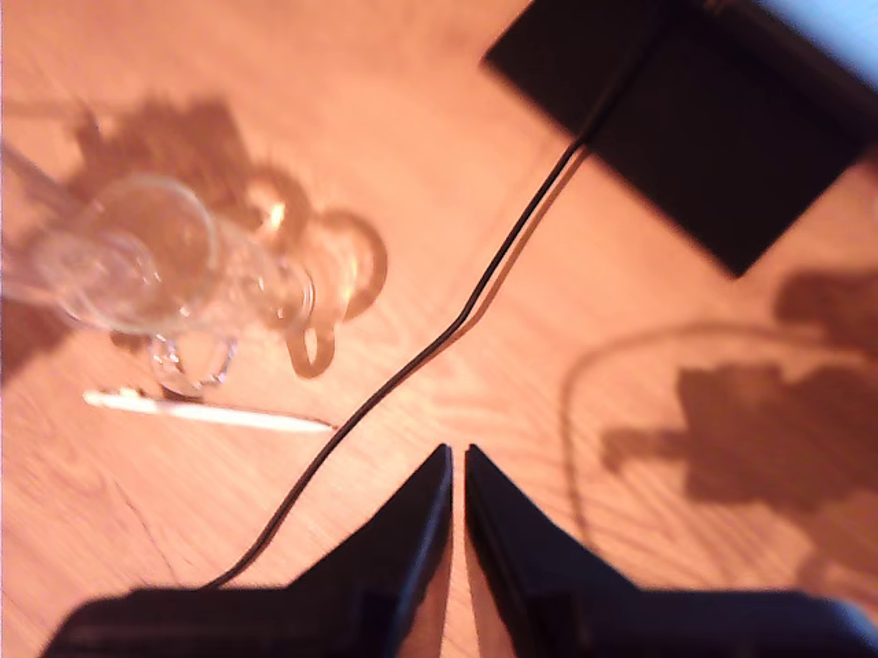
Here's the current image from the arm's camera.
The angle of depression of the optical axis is 79°.
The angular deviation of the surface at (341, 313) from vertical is 90°.
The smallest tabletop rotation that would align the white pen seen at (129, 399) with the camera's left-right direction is 8°.
